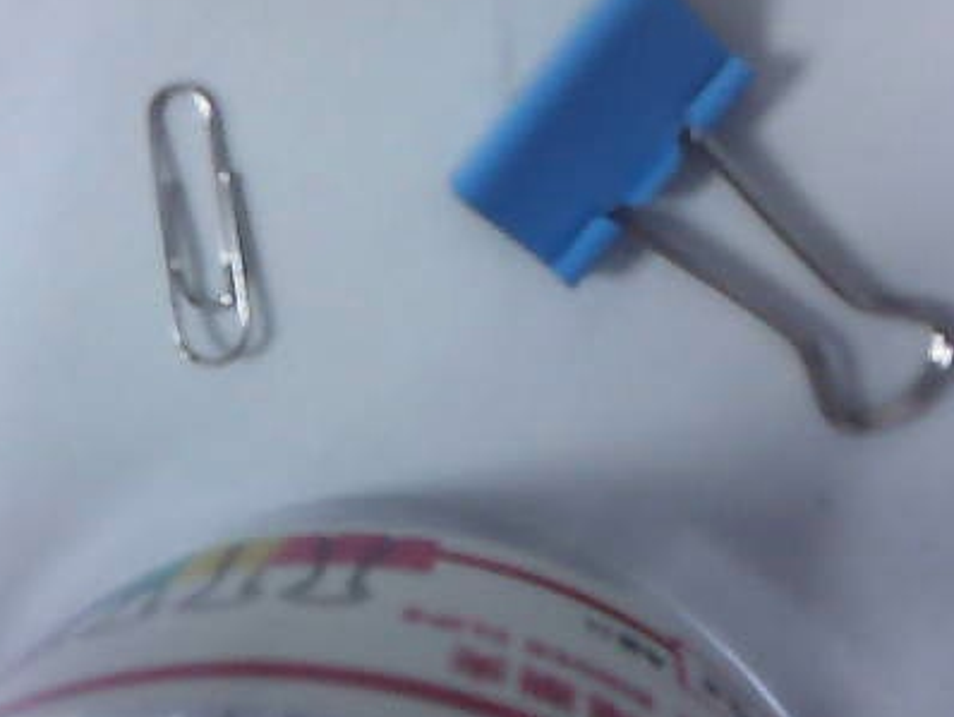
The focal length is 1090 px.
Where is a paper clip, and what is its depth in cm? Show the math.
Location: (202, 224)
Endpoints: (185, 85), (218, 364)
Span in pixels = sqrt((218 - 185)^2 + (364 - 85)^2) = 281 px
Real span: about 2.8 cm
Distance = focal length * real span / span in pixels = 1090 * 2.8 / 281 = 10.9 cm
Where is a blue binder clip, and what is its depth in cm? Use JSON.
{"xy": [617, 118], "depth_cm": 9.7}
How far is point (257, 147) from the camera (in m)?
0.11
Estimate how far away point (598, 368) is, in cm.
10.8
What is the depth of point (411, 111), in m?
0.11
